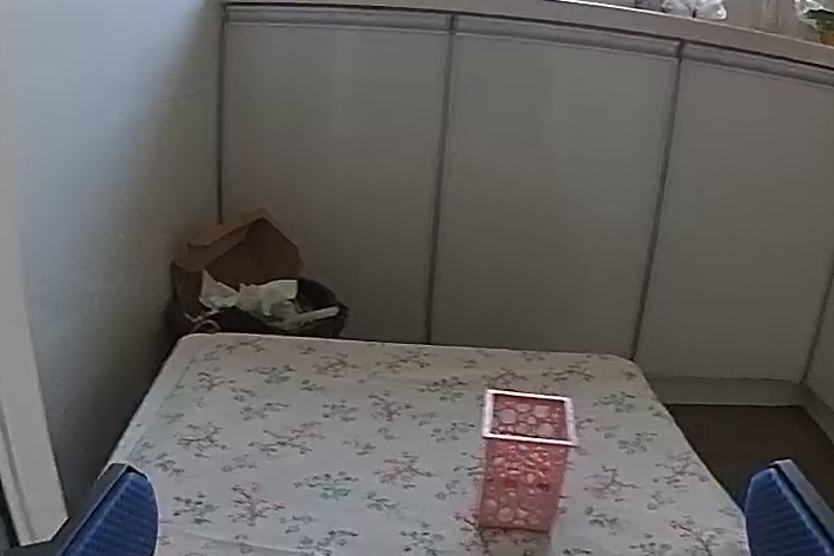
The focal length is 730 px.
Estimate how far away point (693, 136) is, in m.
1.248
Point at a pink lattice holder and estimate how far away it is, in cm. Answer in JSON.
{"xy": [511, 490], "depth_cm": 59.8}
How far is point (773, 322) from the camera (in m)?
1.378
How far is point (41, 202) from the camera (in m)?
0.641
